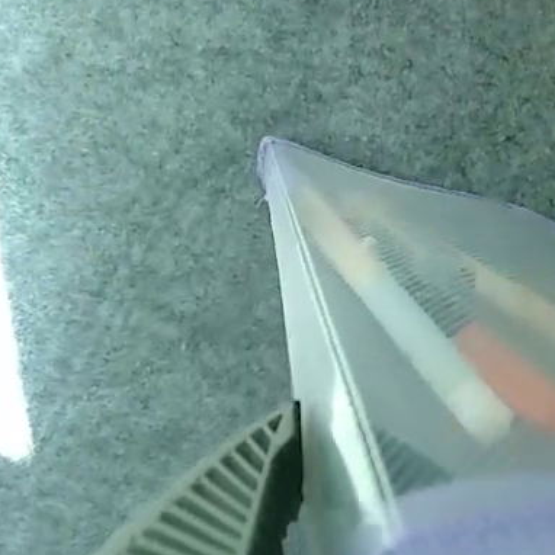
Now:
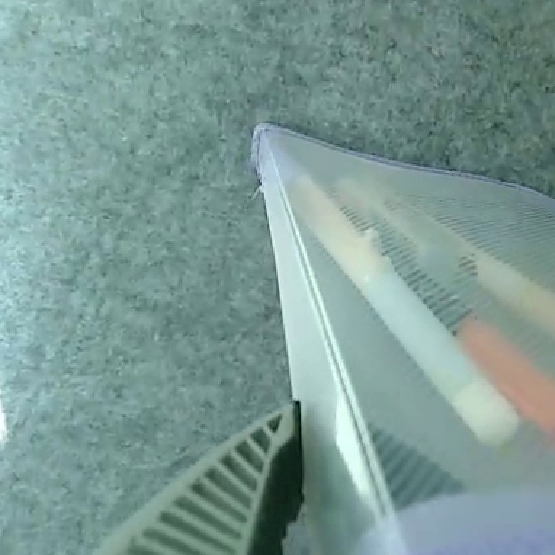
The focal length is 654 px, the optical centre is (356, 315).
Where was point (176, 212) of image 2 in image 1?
[203, 224]
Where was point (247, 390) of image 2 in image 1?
[272, 398]
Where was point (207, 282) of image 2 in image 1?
[232, 292]
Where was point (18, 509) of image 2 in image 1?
[43, 525]
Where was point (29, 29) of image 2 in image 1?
[64, 52]
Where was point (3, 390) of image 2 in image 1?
[30, 403]
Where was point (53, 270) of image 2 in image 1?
[81, 283]
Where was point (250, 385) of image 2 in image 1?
[275, 394]
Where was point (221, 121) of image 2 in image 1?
[247, 137]
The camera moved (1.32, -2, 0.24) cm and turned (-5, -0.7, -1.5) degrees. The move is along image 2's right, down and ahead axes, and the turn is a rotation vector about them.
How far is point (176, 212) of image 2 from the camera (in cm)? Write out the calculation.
Same point in image 1: (203, 224)
Lens distortion: small
With the camera's turn undone = (203, 224) rotated by (5, 0.7, 1.5) degrees = (212, 161)
Parallax in y = 161 − 212 = -51 px
Pixels from centre = 161 − 315 = -154 px
Depth = (focal length × move down − pixels from centre × move ahead) / parallax = (654 × (-2) − (-154) × 0.24) / (-51) = (-1308 − (-36.96)) / (-51) = -1271.04 / (-51) = 24.9 cm
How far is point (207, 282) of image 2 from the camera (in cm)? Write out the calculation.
Same point in image 1: (232, 292)
Lens distortion: small
With the camera's turn undone = (232, 292) rotated by (5, 0.7, 1.5) degrees = (241, 231)
Parallax in y = 231 − 282 = -51 px
Pixels from centre = 231 − 315 = -84 px
Depth = (focal length × move down − pixels from centre × move ahead) / parallax = (654 × (-2) − (-84) × 0.24) / (-51) = (-1308 − (-20.16)) / (-51) = -1287.84 / (-51) = 25.3 cm
